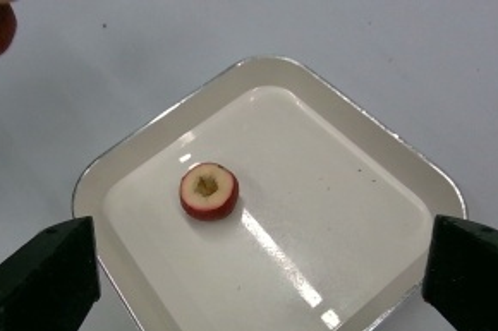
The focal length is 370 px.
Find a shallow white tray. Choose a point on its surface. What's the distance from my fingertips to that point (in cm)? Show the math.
Where the fingertips would meet: at (255, 227), depth ≈ 11.2 cm
Shallow white tray: at (258, 290), depth ≈ 17.5 cm
Ahead = object depth - fingertip depth = 17.5 - 11.2 = 6.3 cm
Right of the fingertips ≈ 0.6 cm
Down from the fingertips ≈ 3.3 cm
Straight-line distance = √(ahead² + right² + down²) = √(6.3² + 0.6² + 3.3²) = 7.1 cm
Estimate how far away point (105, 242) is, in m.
0.195
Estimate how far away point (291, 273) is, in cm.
17.6
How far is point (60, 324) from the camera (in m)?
0.075
